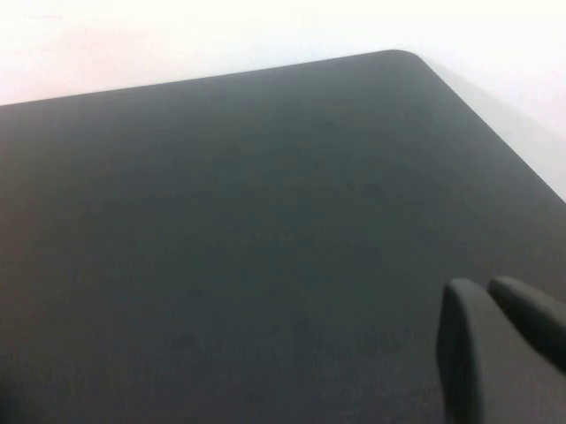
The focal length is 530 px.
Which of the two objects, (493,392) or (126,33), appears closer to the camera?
(493,392)

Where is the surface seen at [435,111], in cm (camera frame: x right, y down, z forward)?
(16.5, -11.1, 55.7)

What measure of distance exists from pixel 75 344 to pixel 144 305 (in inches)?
1.94

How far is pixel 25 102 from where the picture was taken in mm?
594

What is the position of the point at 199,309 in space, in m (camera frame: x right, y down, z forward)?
(-0.052, 0.062, 0.363)

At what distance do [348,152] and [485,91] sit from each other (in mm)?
259

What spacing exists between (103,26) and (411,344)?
0.473 meters

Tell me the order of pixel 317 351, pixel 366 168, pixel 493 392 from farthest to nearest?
pixel 366 168, pixel 317 351, pixel 493 392

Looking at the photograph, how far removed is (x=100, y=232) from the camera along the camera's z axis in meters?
0.424

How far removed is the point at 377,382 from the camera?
320 mm

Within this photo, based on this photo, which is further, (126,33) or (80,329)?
(126,33)

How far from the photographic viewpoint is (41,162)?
1.650 ft

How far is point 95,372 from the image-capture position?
328 millimetres

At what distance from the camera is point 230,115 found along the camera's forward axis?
1.844 feet

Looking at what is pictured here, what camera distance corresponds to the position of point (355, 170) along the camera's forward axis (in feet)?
1.584

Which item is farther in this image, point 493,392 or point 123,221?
point 123,221

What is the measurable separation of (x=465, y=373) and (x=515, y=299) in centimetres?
1.9

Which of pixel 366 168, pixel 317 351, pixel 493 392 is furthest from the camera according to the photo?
pixel 366 168

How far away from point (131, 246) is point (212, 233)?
0.063 metres

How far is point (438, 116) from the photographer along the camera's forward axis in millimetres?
551

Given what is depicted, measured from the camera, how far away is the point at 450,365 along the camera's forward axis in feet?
0.352

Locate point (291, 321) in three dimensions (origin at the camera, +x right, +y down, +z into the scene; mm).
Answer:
(10, 69, 353)

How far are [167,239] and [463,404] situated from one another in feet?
1.122
